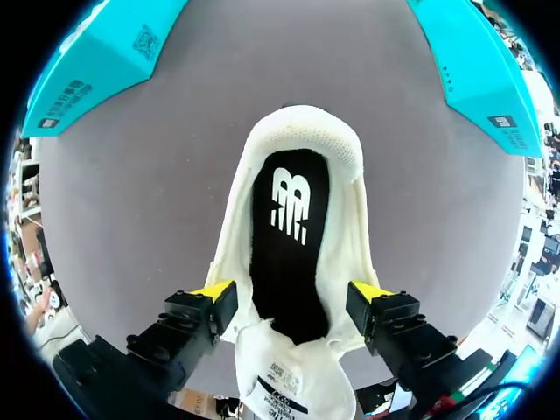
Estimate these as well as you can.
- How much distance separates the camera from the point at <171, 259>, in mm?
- around 180 millimetres
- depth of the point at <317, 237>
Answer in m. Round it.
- around 0.15 metres
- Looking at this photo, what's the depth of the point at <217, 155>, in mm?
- around 162 millimetres
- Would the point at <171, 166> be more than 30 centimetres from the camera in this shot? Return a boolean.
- false
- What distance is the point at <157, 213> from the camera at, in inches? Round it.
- around 7 inches
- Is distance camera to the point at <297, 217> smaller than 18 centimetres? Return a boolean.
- true
